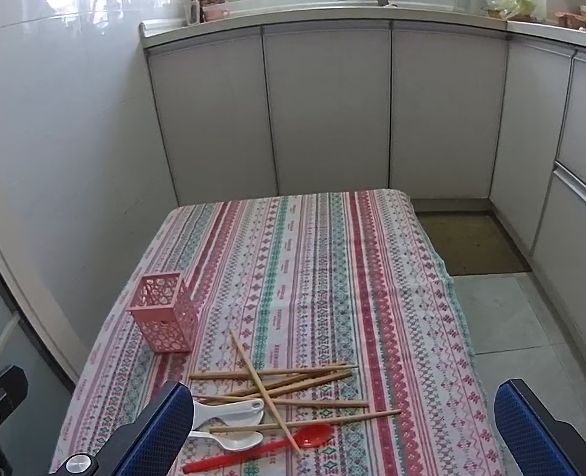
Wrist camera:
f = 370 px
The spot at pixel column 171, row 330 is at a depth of 503 mm.
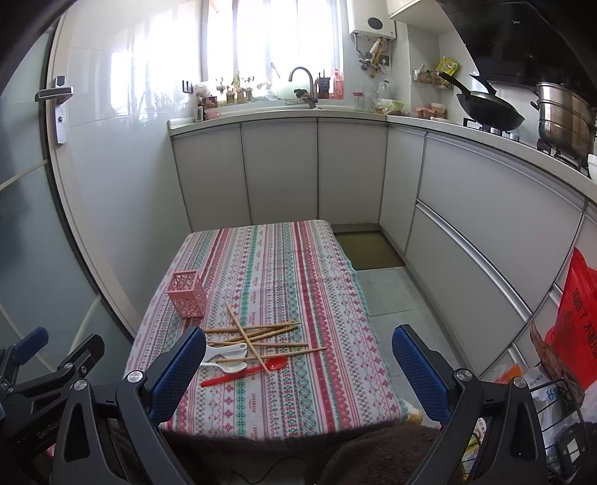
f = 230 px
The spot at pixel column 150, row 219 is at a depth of 866 mm.
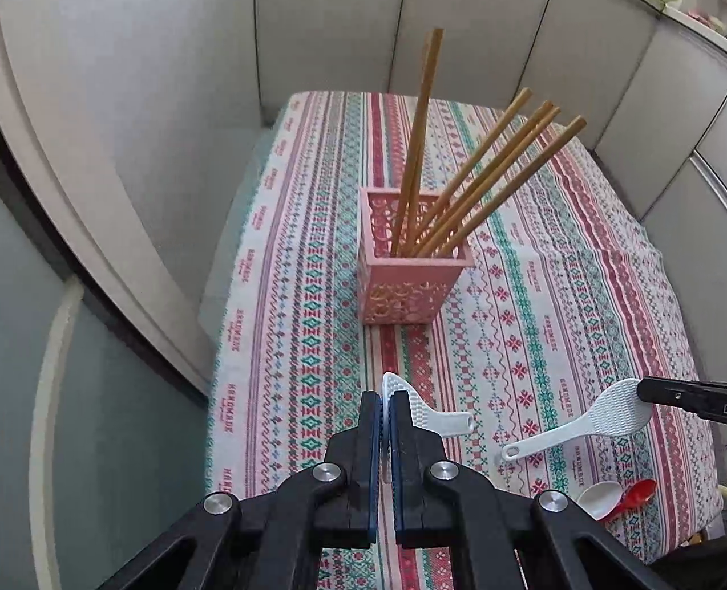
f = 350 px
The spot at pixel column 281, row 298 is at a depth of 326 mm.
